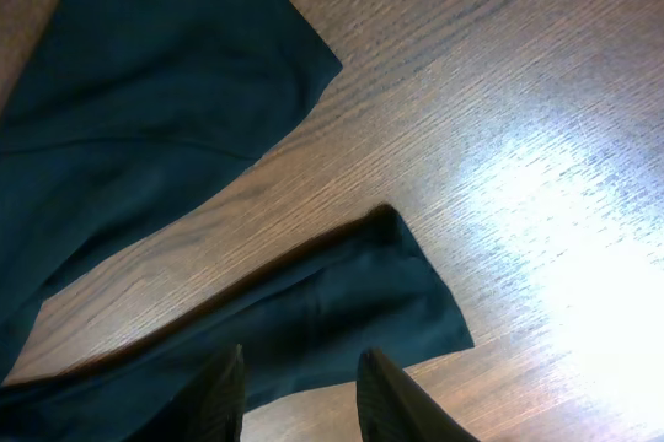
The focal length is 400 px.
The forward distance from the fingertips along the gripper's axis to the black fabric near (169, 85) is 14.9 cm.
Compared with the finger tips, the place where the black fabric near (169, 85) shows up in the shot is higher.
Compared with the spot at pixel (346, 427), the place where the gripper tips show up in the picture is higher.
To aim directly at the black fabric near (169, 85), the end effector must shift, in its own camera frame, up.
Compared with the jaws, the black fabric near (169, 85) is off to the left.
